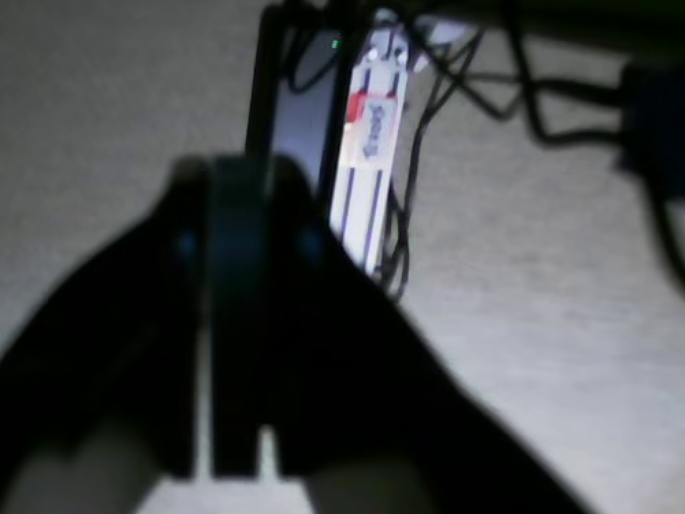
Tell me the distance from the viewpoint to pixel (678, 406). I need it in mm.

1064 mm.

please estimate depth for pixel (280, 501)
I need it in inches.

40.1 in.

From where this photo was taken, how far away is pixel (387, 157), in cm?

80.1 cm.

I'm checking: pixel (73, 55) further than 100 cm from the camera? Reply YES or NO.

NO.

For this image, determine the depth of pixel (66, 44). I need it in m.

0.775 m.

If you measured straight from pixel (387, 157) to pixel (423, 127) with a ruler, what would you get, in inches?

3.2 in.

